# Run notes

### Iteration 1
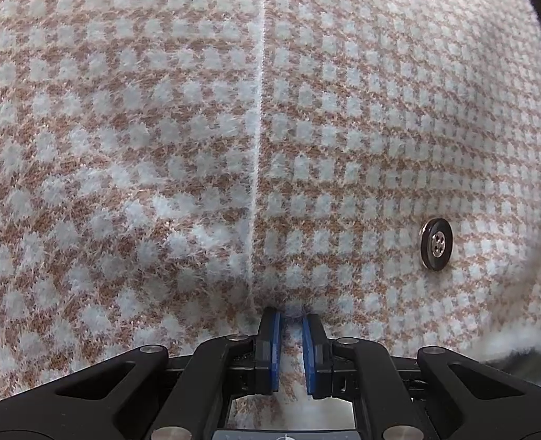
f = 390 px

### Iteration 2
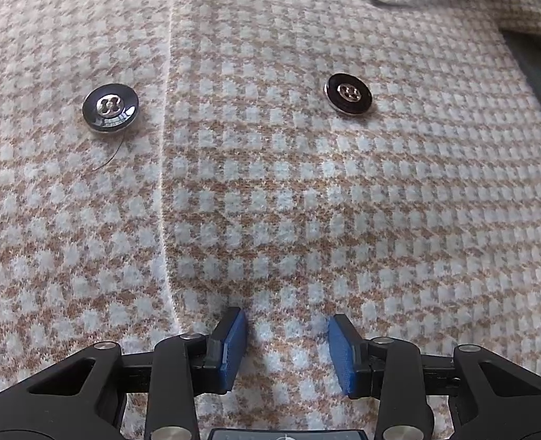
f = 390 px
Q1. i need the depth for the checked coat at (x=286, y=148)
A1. ~17.9 cm

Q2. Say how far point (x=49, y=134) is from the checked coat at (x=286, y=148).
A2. ~11.1 cm

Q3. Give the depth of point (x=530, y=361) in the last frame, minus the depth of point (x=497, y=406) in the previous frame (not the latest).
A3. 11.0 cm

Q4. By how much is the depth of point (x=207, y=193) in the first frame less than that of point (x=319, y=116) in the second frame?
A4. 6.0 cm

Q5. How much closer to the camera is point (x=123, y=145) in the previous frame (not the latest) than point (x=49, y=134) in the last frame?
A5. 3.5 cm

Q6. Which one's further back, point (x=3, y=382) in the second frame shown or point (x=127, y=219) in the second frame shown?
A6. Point (x=127, y=219) in the second frame shown

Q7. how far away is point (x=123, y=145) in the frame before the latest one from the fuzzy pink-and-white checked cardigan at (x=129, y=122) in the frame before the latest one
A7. ~0.9 cm

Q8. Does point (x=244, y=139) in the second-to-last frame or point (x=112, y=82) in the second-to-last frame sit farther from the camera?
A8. Point (x=244, y=139) in the second-to-last frame

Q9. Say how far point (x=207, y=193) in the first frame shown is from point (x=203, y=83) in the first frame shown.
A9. ~4.1 cm

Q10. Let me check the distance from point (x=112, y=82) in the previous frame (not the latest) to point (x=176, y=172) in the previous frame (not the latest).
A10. ~3.9 cm

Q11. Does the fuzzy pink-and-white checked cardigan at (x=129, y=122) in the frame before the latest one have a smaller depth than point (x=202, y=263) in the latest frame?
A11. Yes

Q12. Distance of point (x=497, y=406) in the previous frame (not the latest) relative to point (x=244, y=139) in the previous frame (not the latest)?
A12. ~11.7 cm

